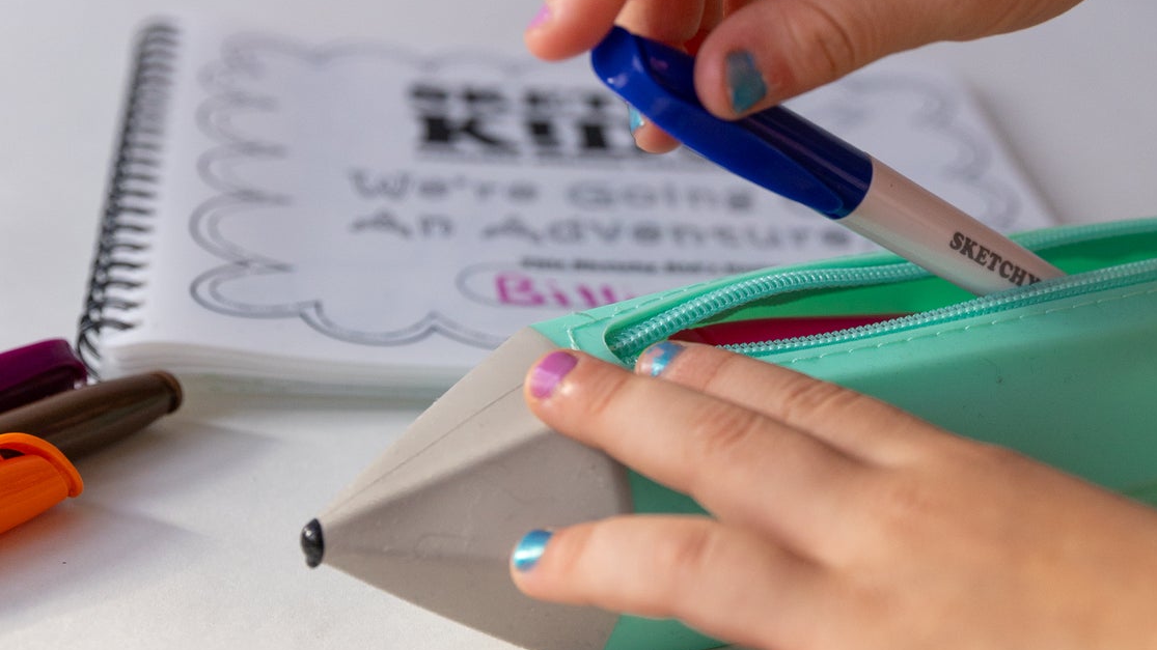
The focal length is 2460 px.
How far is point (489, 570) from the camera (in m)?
0.36
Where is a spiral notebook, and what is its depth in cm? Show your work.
Pixel: (443, 204)
Endpoints: (100, 230), (1012, 158)
Apparent size = sqrt((1012 - 100)**2 + (230 - 158)**2) = 915 px
Actual size ~ 19.6 cm
Depth = focal length * actual size / apparent size = 2460 * 19.6 / 915 = 52.7 cm
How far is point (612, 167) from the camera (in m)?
0.56
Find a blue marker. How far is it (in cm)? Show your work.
Pixel: (818, 171)
Endpoints: (593, 57), (1059, 277)
Apparent size = sqrt((1059 - 593)**2 + (277 - 57)**2) = 515 px
Actual size ~ 8.1 cm
Depth = focal length * actual size / apparent size = 2460 * 8.1 / 515 = 38.7 cm
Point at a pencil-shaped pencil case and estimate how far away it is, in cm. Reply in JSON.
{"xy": [1018, 371], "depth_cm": 39.0}
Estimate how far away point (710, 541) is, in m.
0.34
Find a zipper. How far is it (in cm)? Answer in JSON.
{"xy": [983, 303], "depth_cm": 40.1}
